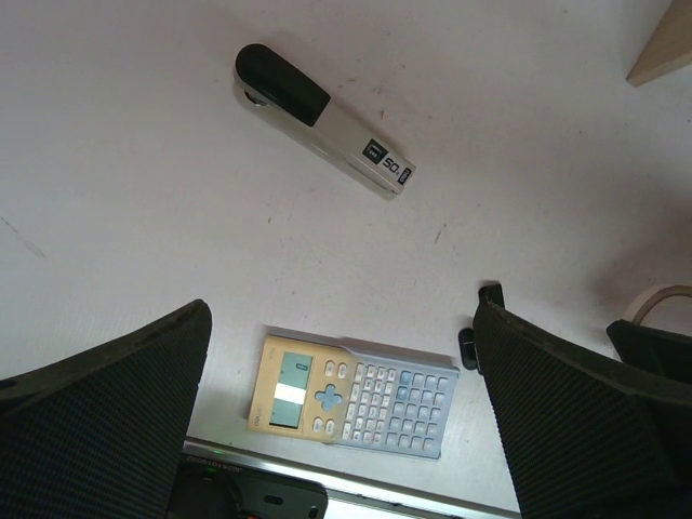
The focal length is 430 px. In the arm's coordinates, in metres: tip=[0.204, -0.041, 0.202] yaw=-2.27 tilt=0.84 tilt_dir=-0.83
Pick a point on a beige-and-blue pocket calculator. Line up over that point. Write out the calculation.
Beige-and-blue pocket calculator: at (351, 395)
Spot straight below the gripper: (307, 271)
Gap right in the image ≈ 0.033 m
Gap up in the image ≈ -0.098 m
Image right, in the arm's axes = (cos(yaw), sin(yaw)) = (cos(-2.27), sin(-2.27)) = (-0.644, -0.765)
Image up, in the arm's axes = (-sin(yaw), cos(yaw)) = (0.765, -0.644)
Move = gap right × image right + gap up × image up = 0.033 × (-0.644, -0.765) + (-0.098) × (0.765, -0.644) = (-0.096, 0.038) m
Target = tip + move = (0.204, -0.041) + (-0.096, 0.038) = (0.108, -0.003) m
Length of the move = √((-0.096)² + 0.038²) = 0.103 m
Lined up before the move (within 0.02 m)? 0.103 ≥ 0.02, so no
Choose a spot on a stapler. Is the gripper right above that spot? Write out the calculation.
Stapler: at (325, 103)
Spot straight below the gripper: (307, 271)
Gap right in the image ≈ 0.009 m
Gap up in the image ≈ 0.118 m
Image right, in the arm's axes = (cos(yaw), sin(yaw)) = (cos(-2.27), sin(-2.27)) = (-0.644, -0.765)
Image up, in the arm's axes = (-sin(yaw), cos(yaw)) = (0.765, -0.644)
Move = gap right × image right + gap up × image up = 0.009 × (-0.644, -0.765) + 0.118 × (0.765, -0.644) = (0.084, -0.083) m
Target = tip + move = (0.204, -0.041) + (0.084, -0.083) = (0.288, -0.124) m
Length of the move = √(0.084² + (-0.083)²) = 0.118 m
Lined up (within 0.02 m)? 0.118 ≥ 0.02, so no
